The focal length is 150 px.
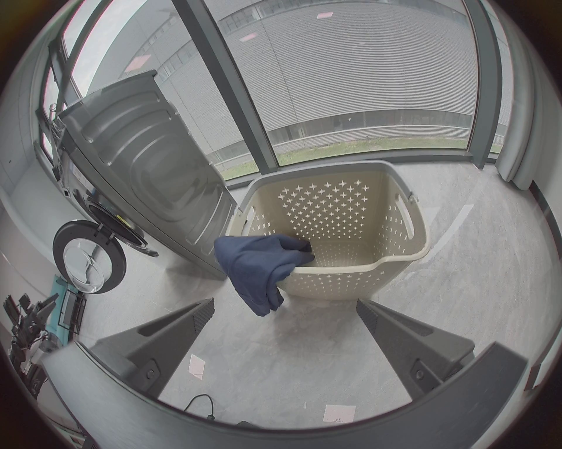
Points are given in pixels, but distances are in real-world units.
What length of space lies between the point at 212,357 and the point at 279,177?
71.1 cm

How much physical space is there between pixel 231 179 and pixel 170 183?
2.600 feet

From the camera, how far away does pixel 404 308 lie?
1.198ft

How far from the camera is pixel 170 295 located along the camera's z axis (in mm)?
706

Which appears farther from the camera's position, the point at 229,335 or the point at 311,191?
the point at 229,335

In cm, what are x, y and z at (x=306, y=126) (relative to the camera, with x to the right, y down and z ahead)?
(14.7, -56.6, 78.8)

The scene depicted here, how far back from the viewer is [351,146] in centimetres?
83.5

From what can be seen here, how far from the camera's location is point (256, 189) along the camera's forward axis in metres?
0.418

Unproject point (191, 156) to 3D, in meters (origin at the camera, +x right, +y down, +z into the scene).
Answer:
(-0.340, -0.256, 0.500)

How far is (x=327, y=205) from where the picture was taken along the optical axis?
449 mm

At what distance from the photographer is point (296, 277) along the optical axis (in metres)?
0.289

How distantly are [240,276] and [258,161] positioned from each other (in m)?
0.750

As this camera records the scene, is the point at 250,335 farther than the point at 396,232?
Yes

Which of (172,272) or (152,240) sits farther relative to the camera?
(172,272)

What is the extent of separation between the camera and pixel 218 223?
62.9cm

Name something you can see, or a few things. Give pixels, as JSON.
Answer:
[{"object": "thin cable", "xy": [212, 406]}]

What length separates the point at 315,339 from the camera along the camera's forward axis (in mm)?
410

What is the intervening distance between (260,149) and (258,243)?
0.668 metres
